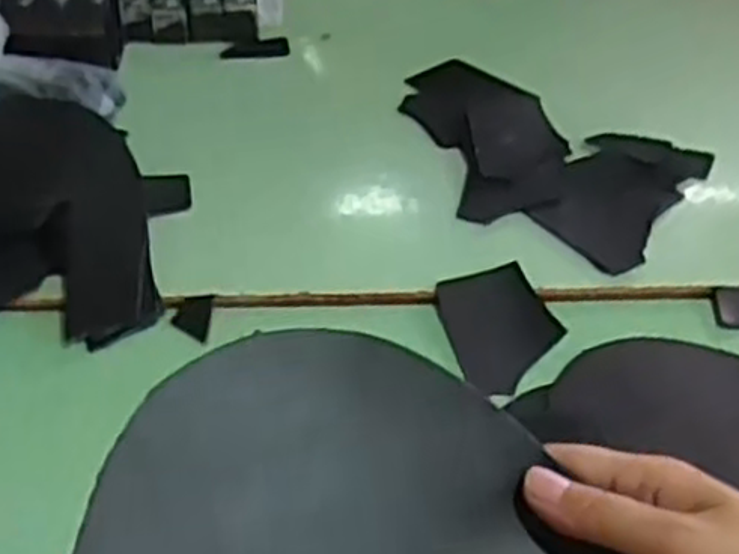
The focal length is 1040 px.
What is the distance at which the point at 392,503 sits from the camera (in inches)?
14.48

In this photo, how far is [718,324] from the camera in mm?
725

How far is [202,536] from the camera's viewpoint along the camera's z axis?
344mm

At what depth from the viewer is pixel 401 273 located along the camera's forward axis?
2.467 feet

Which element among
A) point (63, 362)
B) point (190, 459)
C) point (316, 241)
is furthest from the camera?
point (316, 241)

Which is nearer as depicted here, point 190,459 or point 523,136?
point 190,459

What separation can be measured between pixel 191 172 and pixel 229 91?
12.8 cm

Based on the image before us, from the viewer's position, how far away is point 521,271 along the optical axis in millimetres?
746

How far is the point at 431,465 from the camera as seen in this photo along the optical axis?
1.229 feet

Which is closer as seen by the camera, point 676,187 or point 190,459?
point 190,459

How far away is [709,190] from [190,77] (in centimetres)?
46.3

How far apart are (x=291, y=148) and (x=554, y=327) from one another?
0.293m

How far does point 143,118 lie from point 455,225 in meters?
0.291

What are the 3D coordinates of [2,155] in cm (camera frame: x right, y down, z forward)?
(-28.6, -9.4, 81.3)

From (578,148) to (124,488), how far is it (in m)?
0.600

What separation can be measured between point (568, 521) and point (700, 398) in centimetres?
34.1

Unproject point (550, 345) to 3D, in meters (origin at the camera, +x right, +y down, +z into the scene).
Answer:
(0.122, 0.046, 0.703)

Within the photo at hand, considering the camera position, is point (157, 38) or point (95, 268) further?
point (157, 38)

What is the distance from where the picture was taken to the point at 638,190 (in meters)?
0.808

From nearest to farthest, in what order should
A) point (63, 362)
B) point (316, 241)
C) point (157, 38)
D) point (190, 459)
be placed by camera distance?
point (190, 459)
point (63, 362)
point (316, 241)
point (157, 38)

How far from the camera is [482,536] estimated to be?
36.7cm

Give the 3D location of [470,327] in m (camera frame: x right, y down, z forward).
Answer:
(0.069, 0.035, 0.715)

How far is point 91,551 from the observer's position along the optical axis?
330 millimetres
